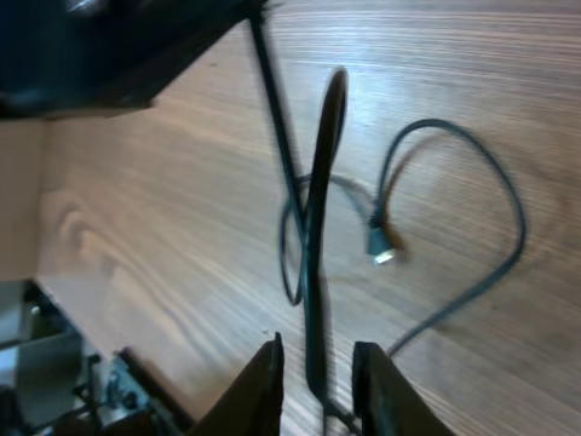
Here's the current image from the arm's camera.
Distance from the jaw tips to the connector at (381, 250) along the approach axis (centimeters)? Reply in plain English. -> Along the gripper's pointing direction, the connector at (381, 250) lies ahead of the fingertips by 21.4 cm.
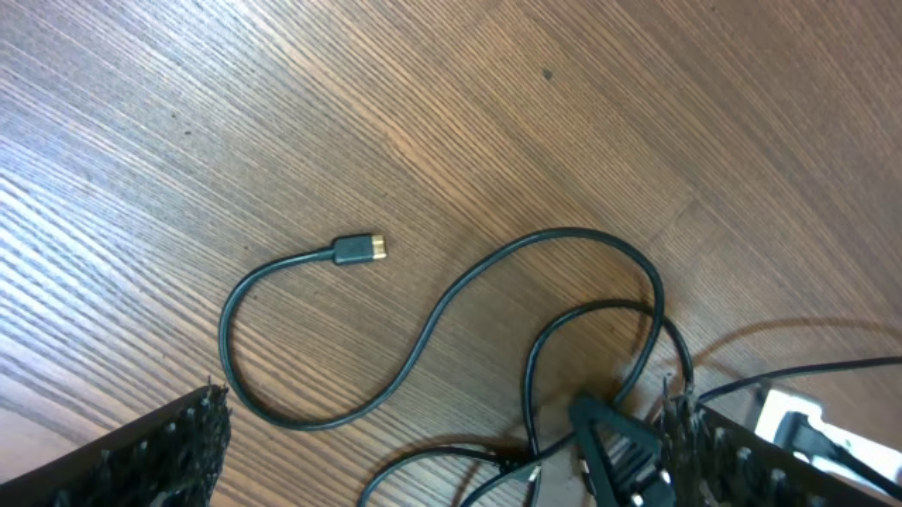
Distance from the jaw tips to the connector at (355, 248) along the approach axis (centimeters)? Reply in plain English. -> Along the gripper's pointing direction, the connector at (355, 248) lies ahead of the fingertips by 14.9 cm.
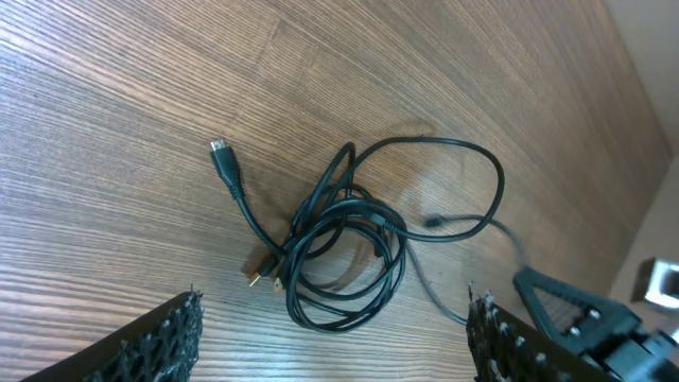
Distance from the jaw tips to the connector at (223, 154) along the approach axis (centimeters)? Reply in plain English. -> Along the gripper's pointing direction, the connector at (223, 154) lies ahead of the fingertips by 16.6 cm.
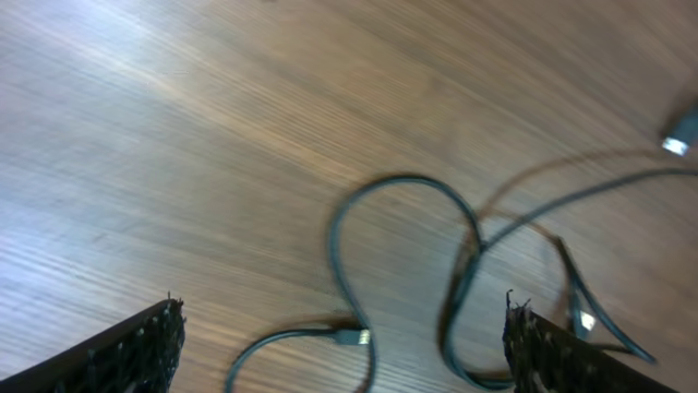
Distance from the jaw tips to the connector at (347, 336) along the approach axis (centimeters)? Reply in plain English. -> Along the gripper's pointing direction, the connector at (347, 336) lies ahead of the fingertips by 13.5 cm.
